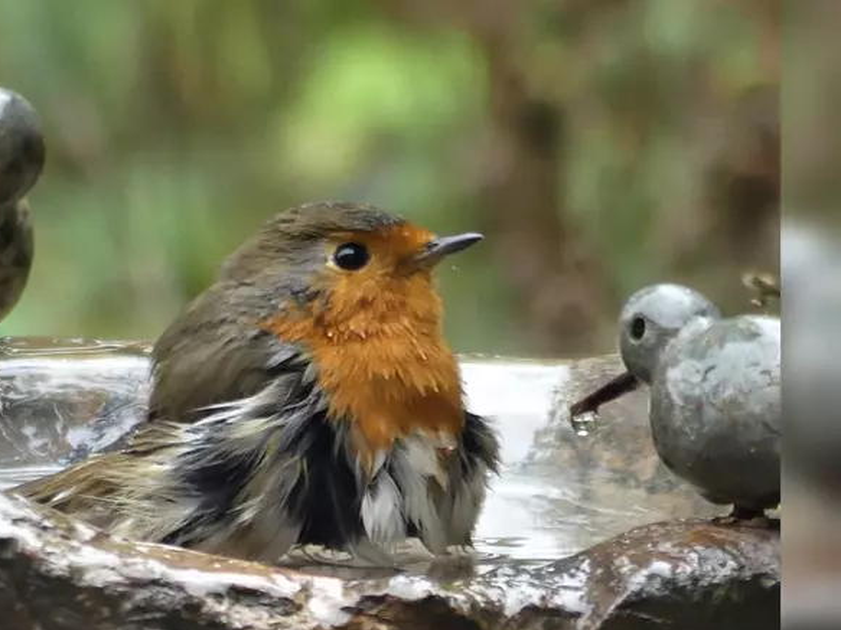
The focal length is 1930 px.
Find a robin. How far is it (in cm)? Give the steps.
Pixel: (303, 402)
Opposite edges: (104, 528), (481, 238)
Size in the image = sqrt((481 - 104)^2 + (528 - 238)^2) = 476 px
True size ≈ 8.5 cm
Depth = focal length * true size / size in the image = 1930 * 8.5 / 476 = 34.5 cm
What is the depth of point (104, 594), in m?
0.271
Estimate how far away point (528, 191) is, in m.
0.520
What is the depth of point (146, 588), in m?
0.271
